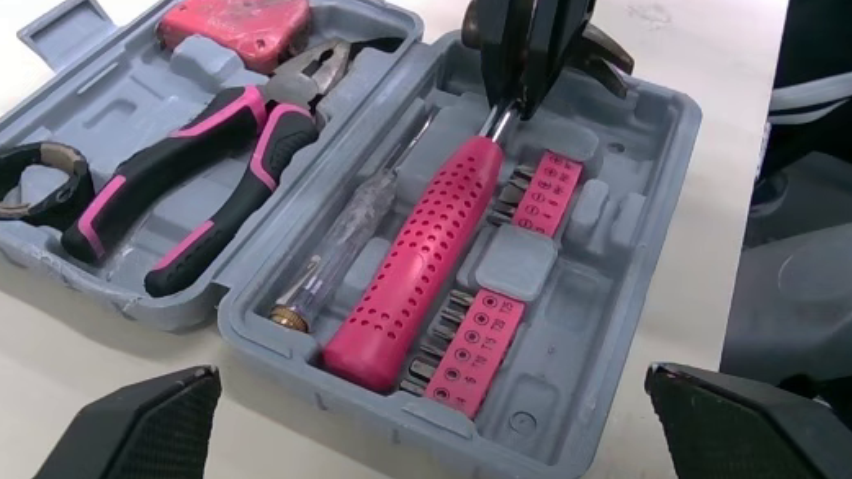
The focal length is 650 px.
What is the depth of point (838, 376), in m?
0.34
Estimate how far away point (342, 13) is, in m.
0.31
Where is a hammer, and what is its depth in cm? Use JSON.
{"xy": [427, 259], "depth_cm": 21.5}
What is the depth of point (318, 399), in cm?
19.4
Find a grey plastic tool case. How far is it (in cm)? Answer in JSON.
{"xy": [584, 416], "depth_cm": 18.2}
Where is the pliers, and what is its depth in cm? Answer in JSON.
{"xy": [170, 162], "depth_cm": 24.6}
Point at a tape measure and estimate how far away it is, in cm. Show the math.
Location: (242, 4)
Opposite edges: (182, 1), (305, 33)
Apparent size = sqrt((305 - 182)^2 + (33 - 1)^2) = 127 px
True size ≈ 6.1 cm
Distance = focal length * true size / apparent size = 650 * 6.1 / 127 = 31.2 cm
